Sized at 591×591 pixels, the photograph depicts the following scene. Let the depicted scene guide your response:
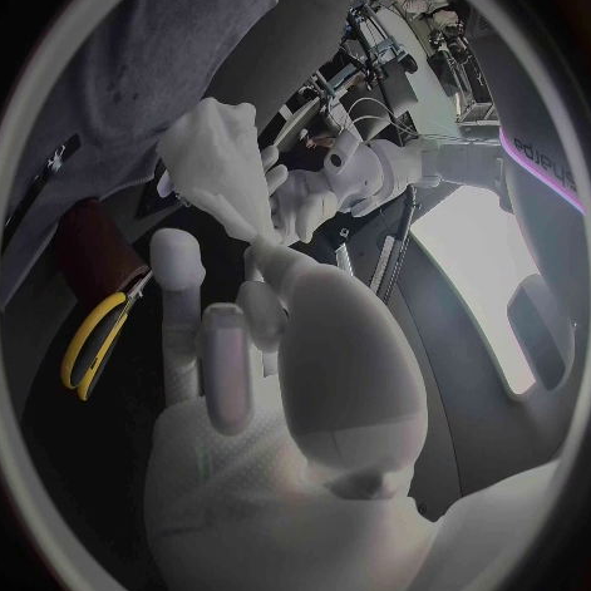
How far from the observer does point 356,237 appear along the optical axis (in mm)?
2332

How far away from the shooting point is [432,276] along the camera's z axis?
1295 mm

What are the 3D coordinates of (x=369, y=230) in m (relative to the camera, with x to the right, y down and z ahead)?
(1.062, -0.749, 2.220)

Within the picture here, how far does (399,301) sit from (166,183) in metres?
1.735

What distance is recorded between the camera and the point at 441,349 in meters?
1.002

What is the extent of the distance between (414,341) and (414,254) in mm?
802

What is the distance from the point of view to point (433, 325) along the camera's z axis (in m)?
1.120

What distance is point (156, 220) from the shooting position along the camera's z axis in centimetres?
28.2

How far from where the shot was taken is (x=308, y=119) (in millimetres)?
1268

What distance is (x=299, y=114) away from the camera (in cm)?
106.3

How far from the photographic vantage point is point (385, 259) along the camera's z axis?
2.251 ft

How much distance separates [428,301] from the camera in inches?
48.56

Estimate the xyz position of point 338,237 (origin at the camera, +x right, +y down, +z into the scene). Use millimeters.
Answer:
(642, -694, 2431)

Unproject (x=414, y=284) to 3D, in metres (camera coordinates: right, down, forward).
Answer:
(1.154, -0.089, 1.399)
